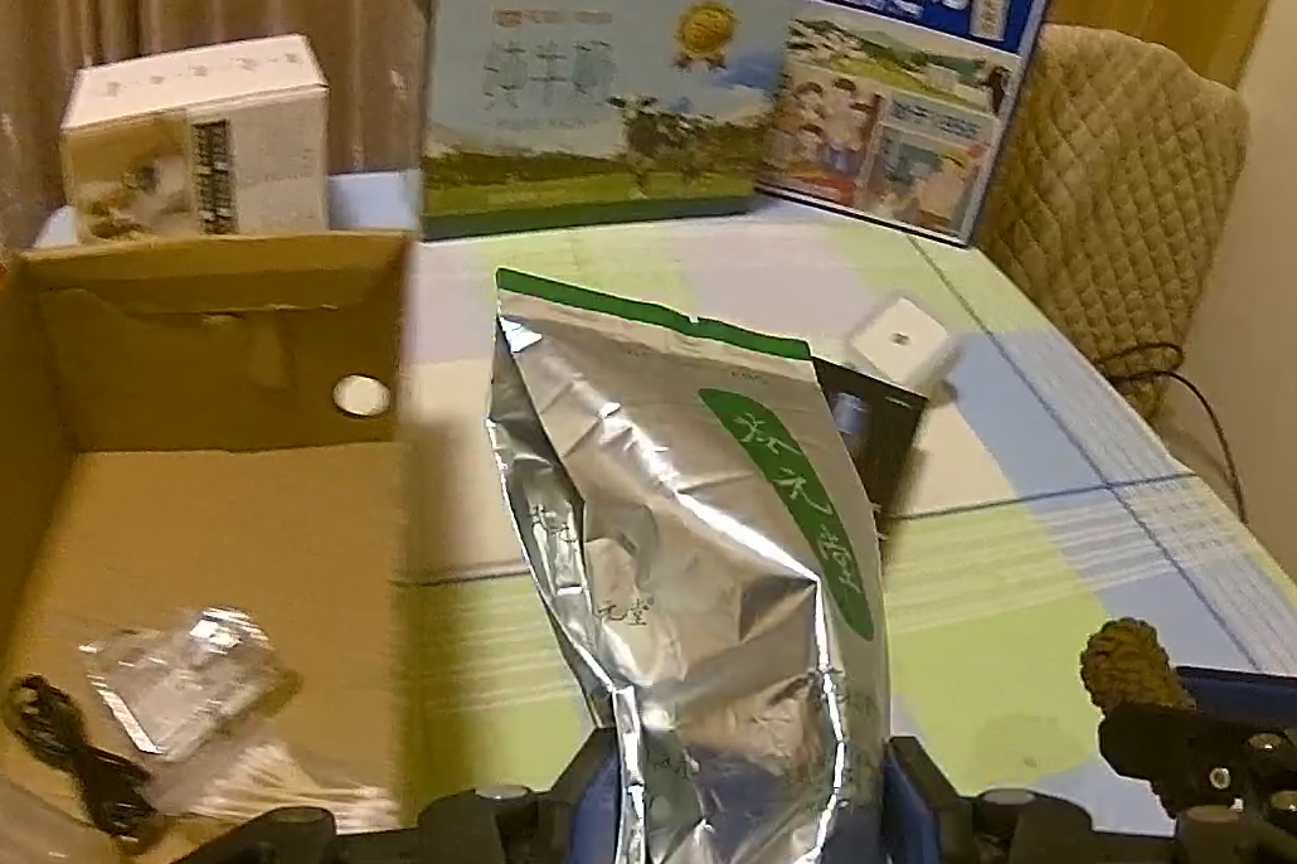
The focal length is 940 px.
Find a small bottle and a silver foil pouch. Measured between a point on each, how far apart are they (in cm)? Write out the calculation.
Small bottle: at (16, 824), depth ≈ 24.8 cm
Silver foil pouch: at (709, 597), depth ≈ 14.4 cm
Gap in the image plane ≈ 27.8 cm
Depth gap = 24.8 - 14.4 = 10.4 cm
Total distance = √(gap in the image plane² + depth gap²) = √(27.8² + 10.4²) = 29.7 cm
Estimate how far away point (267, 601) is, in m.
0.391
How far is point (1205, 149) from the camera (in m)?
0.963
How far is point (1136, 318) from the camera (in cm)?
107.9
